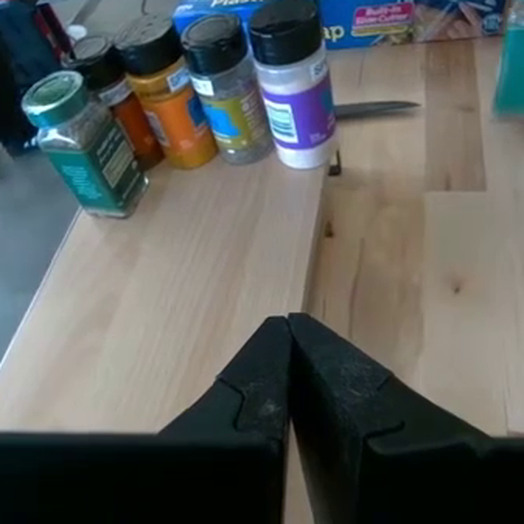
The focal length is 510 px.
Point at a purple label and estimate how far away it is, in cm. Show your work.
Position in the image: (302, 112)
Edges: (270, 121), (334, 107)
Size in pixels = sqrt((334 - 270)^2 + (121 - 107)^2) = 66 px
Actual size ≈ 4.4 cm
Distance = focal length * actual size / size in pixels = 510 * 4.4 / 66 = 34.0 cm
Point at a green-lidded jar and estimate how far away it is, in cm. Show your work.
Position in the image: (84, 143)
Edges: (41, 81), (132, 211)
Size in pixels = sqrt((132 - 41)^2 + (211 - 81)^2) = 159 px
Actual size ≈ 11.0 cm
Distance = focal length * actual size / size in pixels = 510 * 11.0 / 159 = 35.3 cm
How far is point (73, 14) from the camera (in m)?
2.67
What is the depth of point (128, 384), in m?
0.30
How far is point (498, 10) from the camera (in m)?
0.46
